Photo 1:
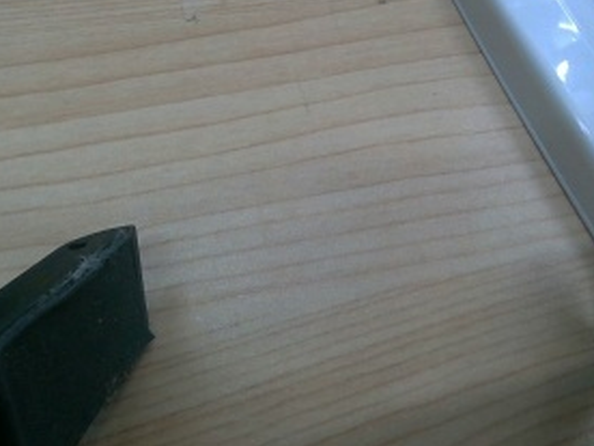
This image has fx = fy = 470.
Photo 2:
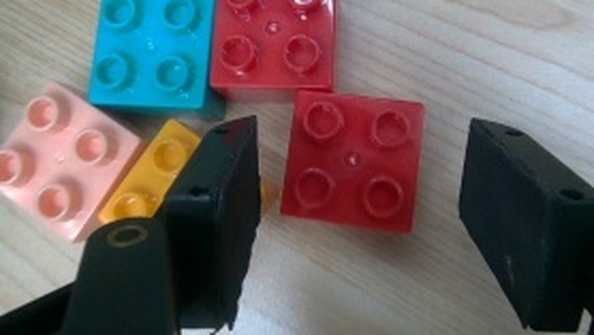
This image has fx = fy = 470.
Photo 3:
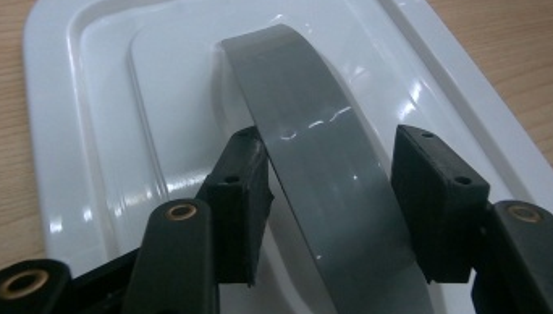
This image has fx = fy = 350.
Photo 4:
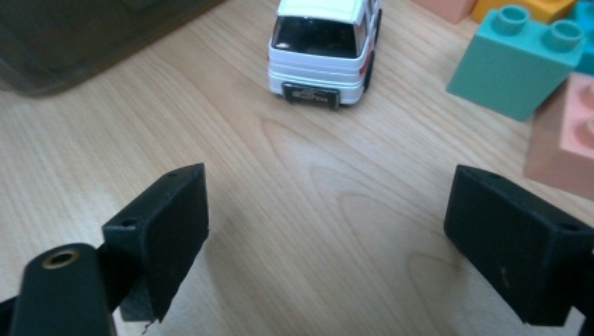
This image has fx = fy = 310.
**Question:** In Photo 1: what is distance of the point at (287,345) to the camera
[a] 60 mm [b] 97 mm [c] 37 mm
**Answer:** b

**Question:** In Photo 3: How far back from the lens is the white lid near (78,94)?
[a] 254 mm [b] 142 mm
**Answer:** b

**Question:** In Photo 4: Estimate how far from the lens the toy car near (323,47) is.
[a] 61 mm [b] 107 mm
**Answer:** b

